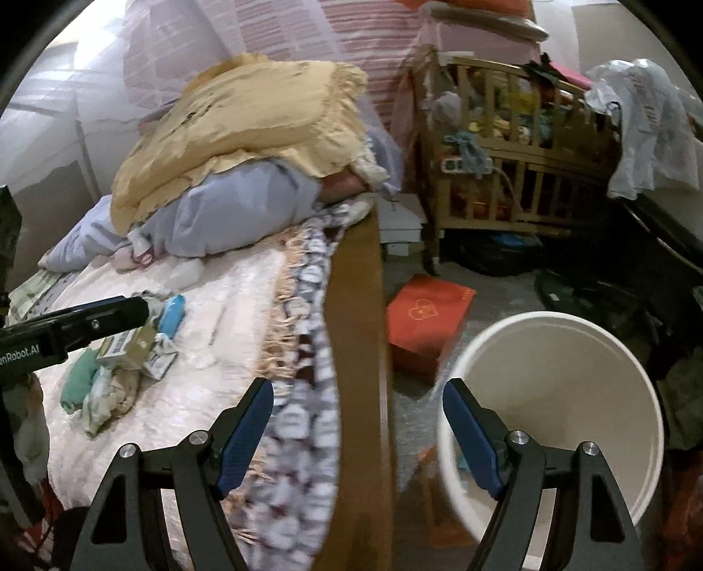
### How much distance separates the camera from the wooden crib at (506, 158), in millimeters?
688 mm

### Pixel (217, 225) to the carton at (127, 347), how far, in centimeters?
23 cm

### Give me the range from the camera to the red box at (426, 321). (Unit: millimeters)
733 mm

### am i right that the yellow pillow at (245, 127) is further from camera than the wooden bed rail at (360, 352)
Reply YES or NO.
YES

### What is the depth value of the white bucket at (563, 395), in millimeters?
286 mm

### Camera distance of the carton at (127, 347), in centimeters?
21 cm

